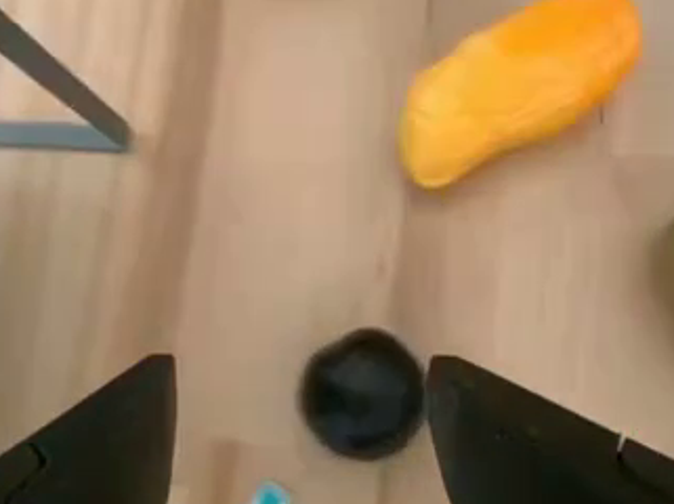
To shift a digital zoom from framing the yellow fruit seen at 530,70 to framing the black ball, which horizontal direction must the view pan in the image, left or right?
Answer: left
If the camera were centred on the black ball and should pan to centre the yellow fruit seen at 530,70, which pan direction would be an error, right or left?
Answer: left
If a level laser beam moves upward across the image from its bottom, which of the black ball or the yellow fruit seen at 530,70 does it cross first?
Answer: the black ball
